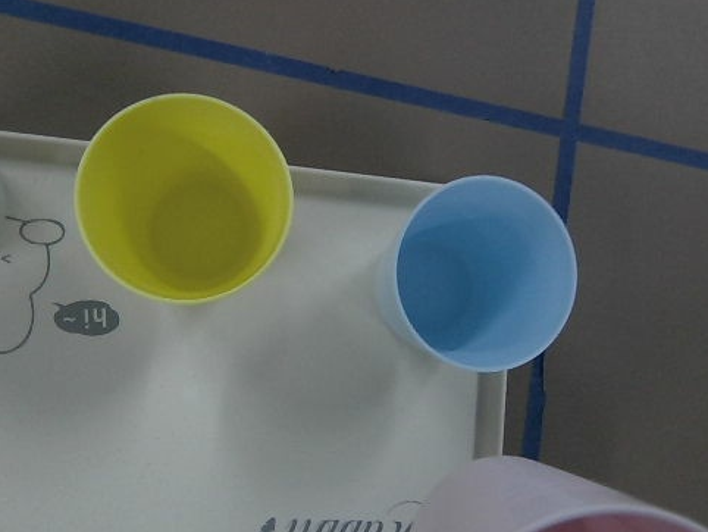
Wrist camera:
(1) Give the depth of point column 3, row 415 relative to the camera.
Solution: Approximately 32 cm.
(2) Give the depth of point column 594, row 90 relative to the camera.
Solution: Approximately 40 cm.
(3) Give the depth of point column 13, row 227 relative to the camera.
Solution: Approximately 32 cm.
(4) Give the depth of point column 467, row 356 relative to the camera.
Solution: Approximately 31 cm.
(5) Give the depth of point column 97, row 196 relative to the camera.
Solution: Approximately 28 cm.
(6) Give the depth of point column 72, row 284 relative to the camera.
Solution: Approximately 33 cm.
